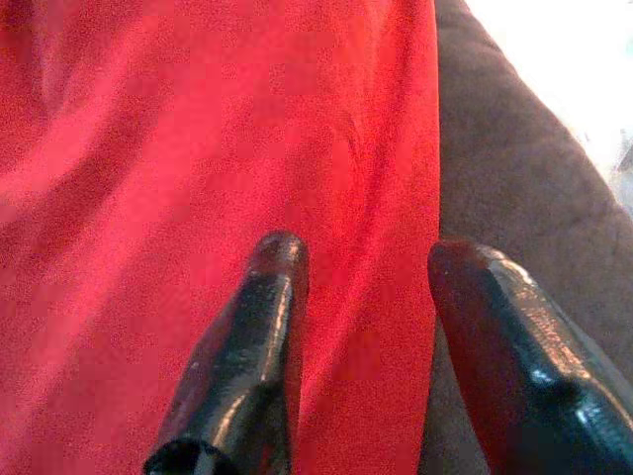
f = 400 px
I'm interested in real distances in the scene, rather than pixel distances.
**Question:** I'm wondering how far point (470, 140) is from point (152, 116).
**Answer:** 17.9 cm

**Question:** Next, the distance between point (82, 377) and point (27, 222).
**Answer:** 7.3 cm

**Question:** What depth does the camera see point (470, 140) at?
**Answer:** 24.1 cm

**Question:** Can you tell how far point (152, 116) is from the camera?
**Answer:** 18.3 cm

